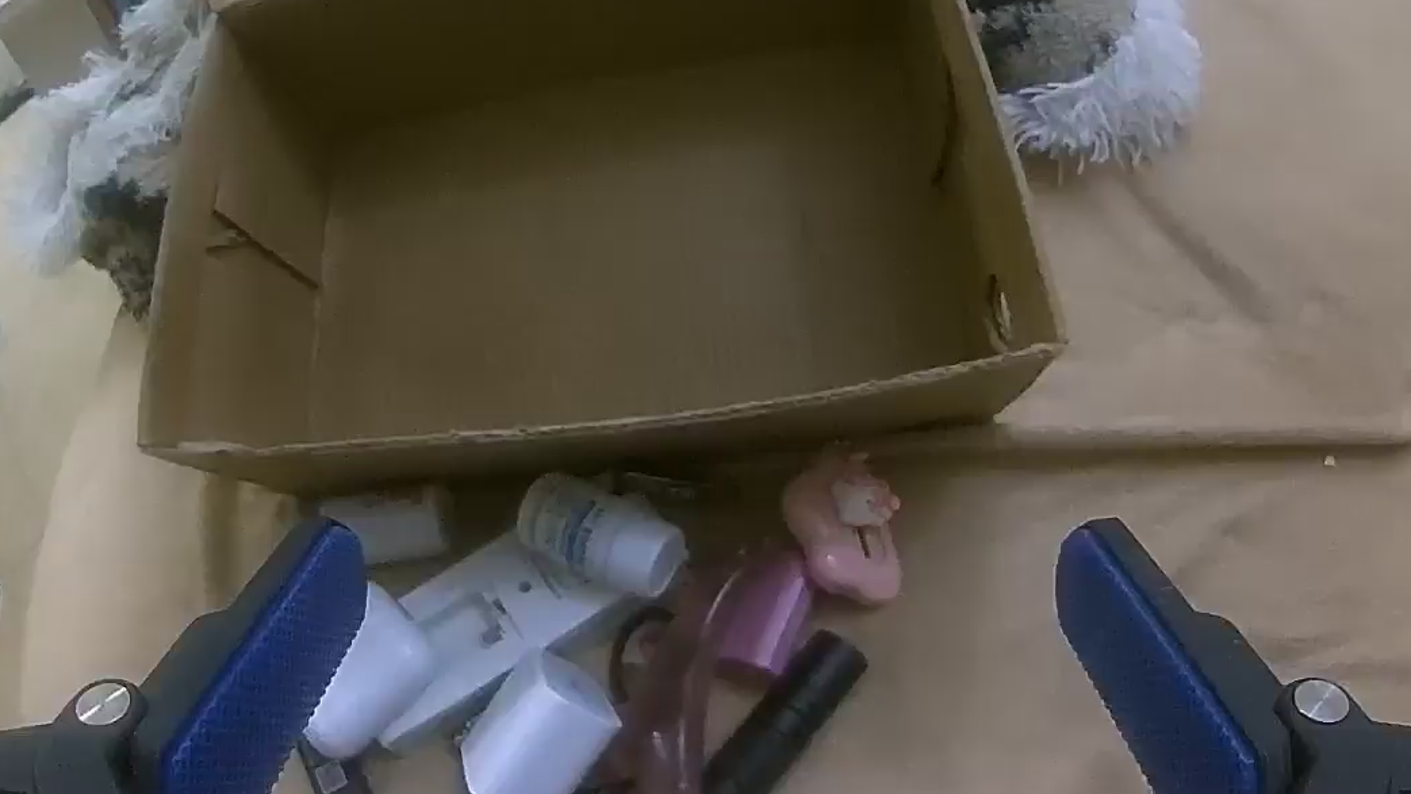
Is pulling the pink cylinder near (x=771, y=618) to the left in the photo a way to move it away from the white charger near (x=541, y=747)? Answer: No
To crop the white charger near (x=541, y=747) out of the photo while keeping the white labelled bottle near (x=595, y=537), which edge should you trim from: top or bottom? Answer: Bottom
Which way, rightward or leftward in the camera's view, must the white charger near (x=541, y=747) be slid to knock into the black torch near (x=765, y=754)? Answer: Rightward
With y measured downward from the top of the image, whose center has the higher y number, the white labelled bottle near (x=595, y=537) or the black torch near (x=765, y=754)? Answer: The black torch
